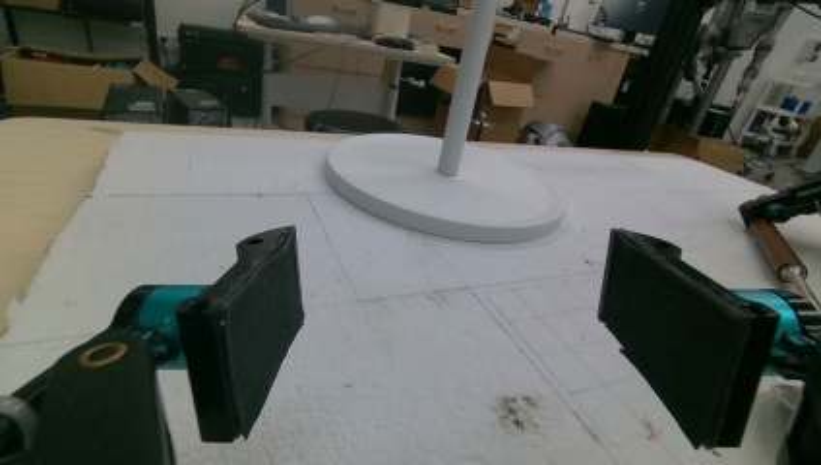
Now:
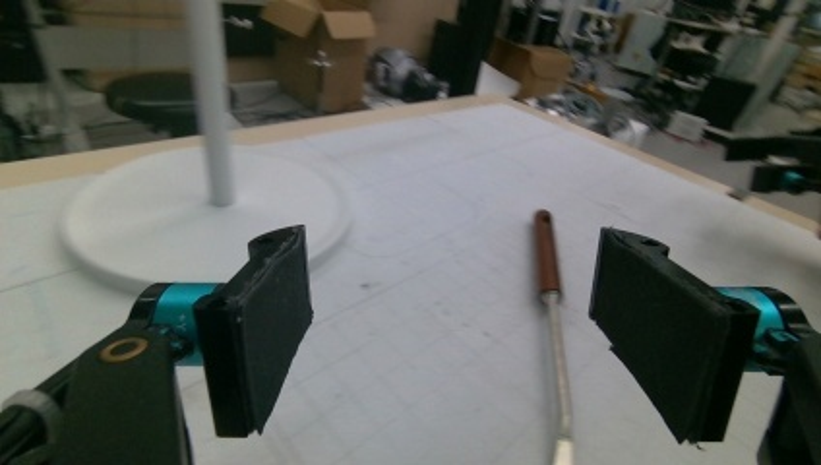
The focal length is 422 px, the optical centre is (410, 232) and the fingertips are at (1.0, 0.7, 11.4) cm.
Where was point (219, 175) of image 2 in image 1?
[452, 152]
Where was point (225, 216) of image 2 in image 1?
[450, 182]
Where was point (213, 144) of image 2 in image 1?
[452, 127]
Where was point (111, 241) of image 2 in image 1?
[366, 177]
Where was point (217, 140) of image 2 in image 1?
[457, 124]
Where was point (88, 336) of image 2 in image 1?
[351, 235]
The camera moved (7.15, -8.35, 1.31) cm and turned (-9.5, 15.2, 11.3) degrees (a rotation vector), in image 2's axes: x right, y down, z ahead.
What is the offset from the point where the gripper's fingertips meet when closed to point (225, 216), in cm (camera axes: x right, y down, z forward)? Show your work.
Same point in image 1: (450, 182)
Lens distortion: small
Without the rotation = (450, 182) rotated by (9.5, -15.2, -11.3) degrees = (319, 112)
Parallax in y = 112 - 216 = -104 px
Pixels from centre = 112 - 232 = -120 px
Depth = (focal length * move down - pixels from centre * move ahead) / parallax = (422 * (-8.35) - (-120) * 1.31) / (-104) = (-3523.7 - (-157.2)) / (-104) = -3366.5 / (-104) = 32.4 cm
Right of the camera: about -14.3 cm
Down from the camera: about -1.3 cm
Offset = (right, down, depth) - fingertips = (-14.3, -1.3, 32.4) - (1.0, 0.7, 11.4) = (-15.3, -2.0, 21.0) cm
Between the fingers? no
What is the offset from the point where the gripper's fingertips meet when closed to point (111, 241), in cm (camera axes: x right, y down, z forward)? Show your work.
Same point in image 1: (366, 177)
Lens distortion: small
Without the rotation = (366, 177) rotated by (9.5, -15.2, -11.3) degrees = (225, 120)
Parallax in y = 120 - 241 = -121 px
Pixels from centre = 120 - 232 = -112 px
Depth = (focal length * move down - pixels from centre * move ahead) / parallax = (422 * (-8.35) - (-112) * 1.31) / (-121) = (-3523.7 - (-146.72)) / (-121) = -3376.98 / (-121) = 27.9 cm
Right of the camera: about -20.0 cm
Down from the camera: about 0.6 cm
Offset = (right, down, depth) - fingertips = (-20.0, 0.6, 27.9) - (1.0, 0.7, 11.4) = (-21.0, -0.1, 16.5) cm
Between the fingers? no
